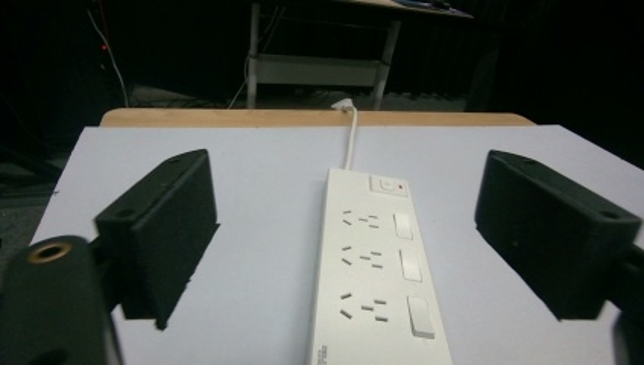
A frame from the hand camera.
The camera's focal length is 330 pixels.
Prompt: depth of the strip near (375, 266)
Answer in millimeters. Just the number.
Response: 251

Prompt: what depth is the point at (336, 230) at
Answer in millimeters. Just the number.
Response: 276

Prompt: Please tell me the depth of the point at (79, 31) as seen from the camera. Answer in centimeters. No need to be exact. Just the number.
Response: 125

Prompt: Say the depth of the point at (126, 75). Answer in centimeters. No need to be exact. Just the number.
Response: 181

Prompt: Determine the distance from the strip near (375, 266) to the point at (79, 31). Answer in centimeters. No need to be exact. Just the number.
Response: 153

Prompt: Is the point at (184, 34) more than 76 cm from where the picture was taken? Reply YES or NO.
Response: YES

